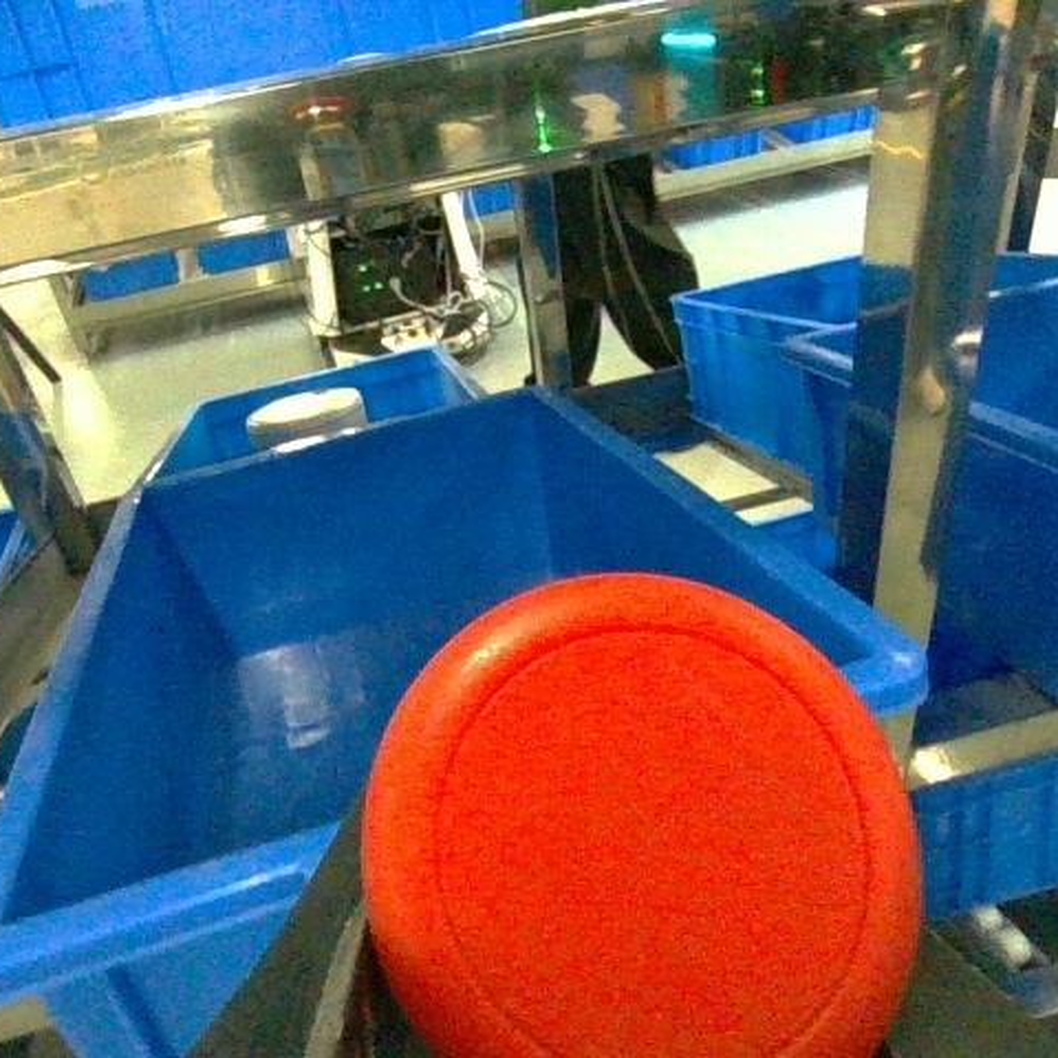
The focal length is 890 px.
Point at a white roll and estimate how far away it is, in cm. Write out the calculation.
Pixel: (307, 411)
Opposite edges: (247, 431), (363, 402)
Size in pixels = sqrt((363 - 247)**2 + (431 - 402)**2) = 120 px
Real size ~ 13.8 cm
Distance = focal length * real size / size in pixels = 890 * 13.8 / 120 = 102.3 cm
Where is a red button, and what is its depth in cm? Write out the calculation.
Pixel: (642, 821)
Opposite edges: (364, 815), (911, 815)
Size in pixels = 911 - 364 = 547 px
Real size ~ 4.0 cm
Distance = focal length * real size / size in pixels = 890 * 4.0 / 547 = 6.5 cm
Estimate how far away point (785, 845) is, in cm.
6.2
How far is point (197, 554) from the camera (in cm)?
71.9
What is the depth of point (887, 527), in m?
0.440
